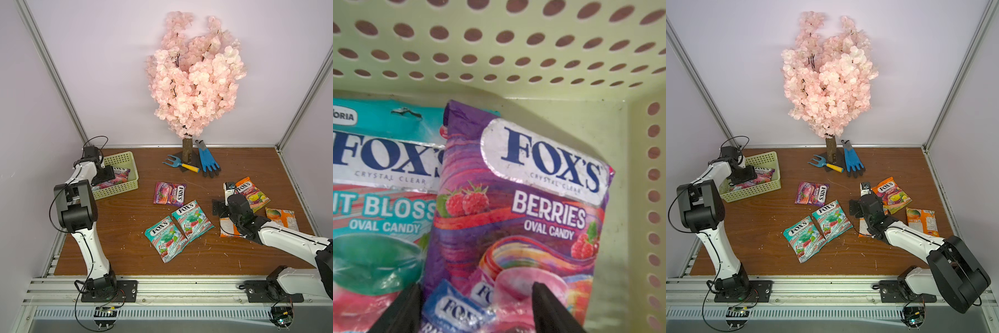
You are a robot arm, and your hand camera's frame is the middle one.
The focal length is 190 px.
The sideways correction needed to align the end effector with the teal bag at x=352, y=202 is 6.5cm left.
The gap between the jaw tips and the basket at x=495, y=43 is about 10.9cm.
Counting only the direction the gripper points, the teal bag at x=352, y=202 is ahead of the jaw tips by 2.1cm.
